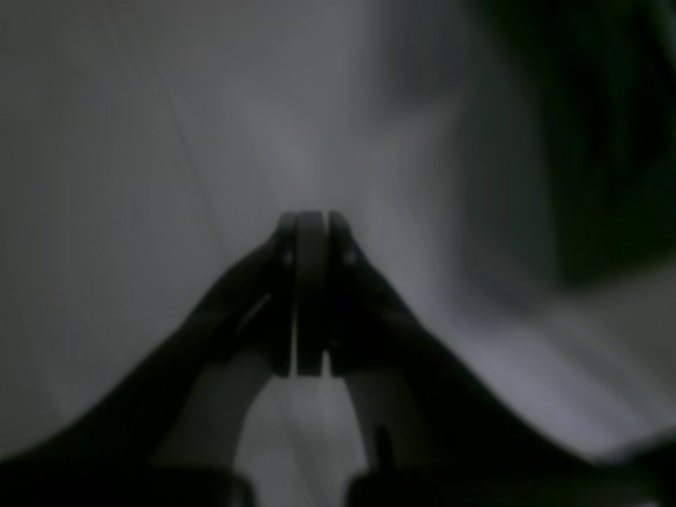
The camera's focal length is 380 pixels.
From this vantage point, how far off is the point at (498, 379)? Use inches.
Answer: 5.7 in.
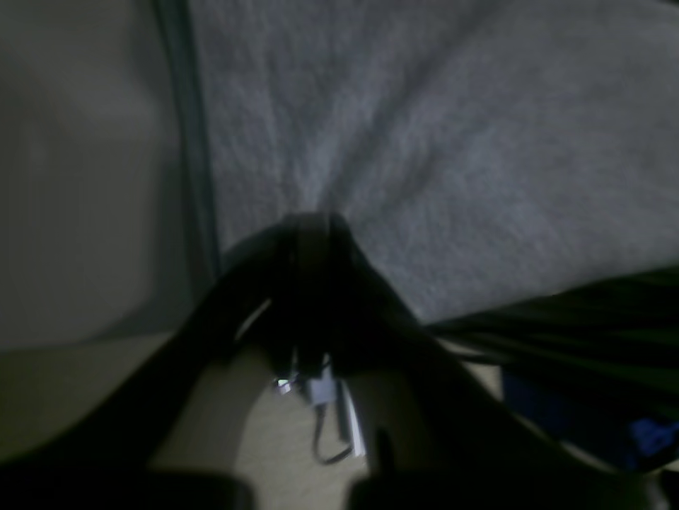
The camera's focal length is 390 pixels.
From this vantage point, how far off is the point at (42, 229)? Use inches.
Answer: 4.1 in.
